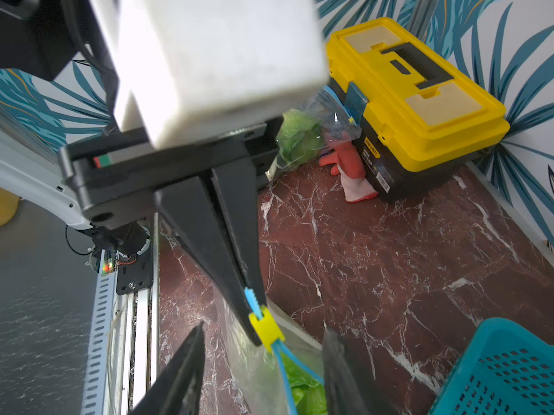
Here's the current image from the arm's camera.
Which one is deeper in the image, the spot at (121, 325) or the spot at (537, 381)?
the spot at (121, 325)
Which one is deeper in the image, the spot at (515, 379) or the spot at (126, 273)?
the spot at (126, 273)
Which one is deeper in the image, the spot at (477, 300) or the spot at (470, 56)?
the spot at (470, 56)
The spot at (126, 273) to the spot at (515, 379), how far (millimetres)? A rough figure will do.
657 millimeters
